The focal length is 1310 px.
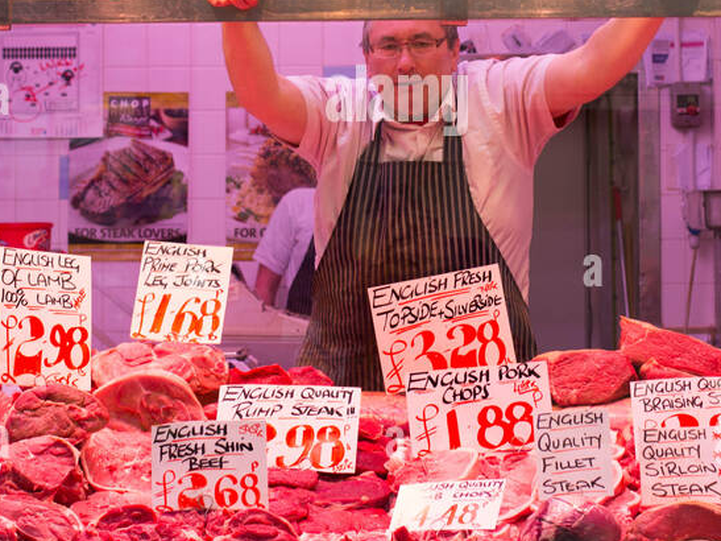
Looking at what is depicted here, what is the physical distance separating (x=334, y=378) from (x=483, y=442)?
534 millimetres

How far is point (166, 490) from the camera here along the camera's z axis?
3065mm

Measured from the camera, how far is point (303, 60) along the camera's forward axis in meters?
3.75

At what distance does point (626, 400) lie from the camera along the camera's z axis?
345 cm

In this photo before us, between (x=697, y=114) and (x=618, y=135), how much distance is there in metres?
0.23

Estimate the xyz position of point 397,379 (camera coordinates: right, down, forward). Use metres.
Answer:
(0.10, 0.29, 3.60)

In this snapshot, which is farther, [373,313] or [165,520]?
[373,313]

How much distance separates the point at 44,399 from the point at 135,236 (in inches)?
23.0

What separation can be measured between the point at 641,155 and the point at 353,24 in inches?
35.7

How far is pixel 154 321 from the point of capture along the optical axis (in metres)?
3.76

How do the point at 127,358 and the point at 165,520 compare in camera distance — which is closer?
the point at 165,520

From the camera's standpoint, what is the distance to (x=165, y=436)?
9.94 ft

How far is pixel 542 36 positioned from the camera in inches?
144

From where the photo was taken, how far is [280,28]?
11.8ft

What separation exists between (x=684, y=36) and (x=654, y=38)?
82 millimetres

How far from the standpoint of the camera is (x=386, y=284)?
12.1 ft

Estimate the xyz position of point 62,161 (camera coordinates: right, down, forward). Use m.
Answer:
(-0.83, -0.30, 3.65)

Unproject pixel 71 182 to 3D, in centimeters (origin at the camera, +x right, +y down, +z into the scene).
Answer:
(-80, -25, 367)

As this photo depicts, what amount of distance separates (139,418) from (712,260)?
156cm

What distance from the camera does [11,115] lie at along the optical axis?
3.50m
